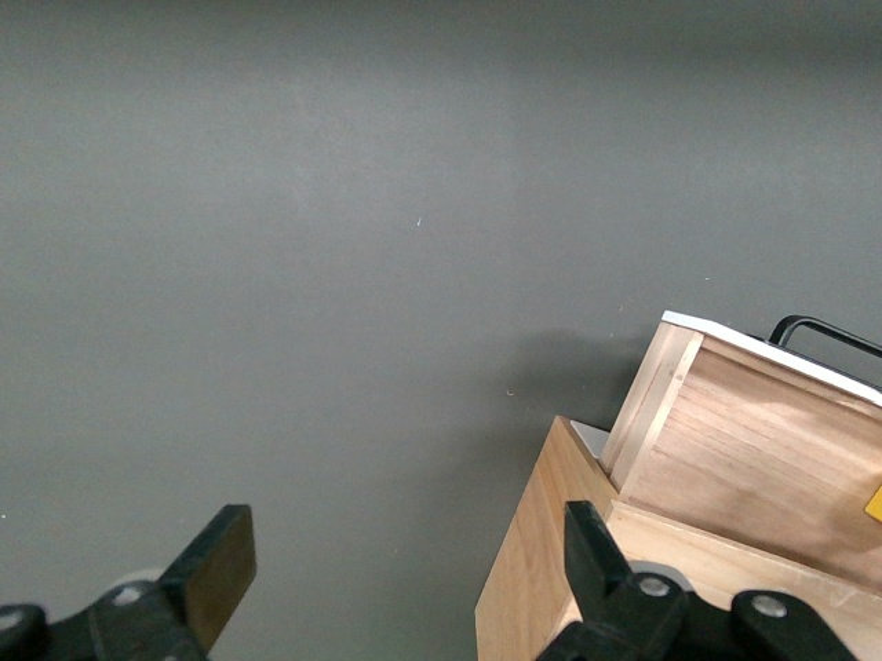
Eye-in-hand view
* **the black bar handle side relative to gripper (left/right):** Right
* **tool-frame up/down offset to the black bar handle:** Up by 5.0 centimeters
* **forward reach from the fingertips to the black bar handle:** 25.5 centimeters
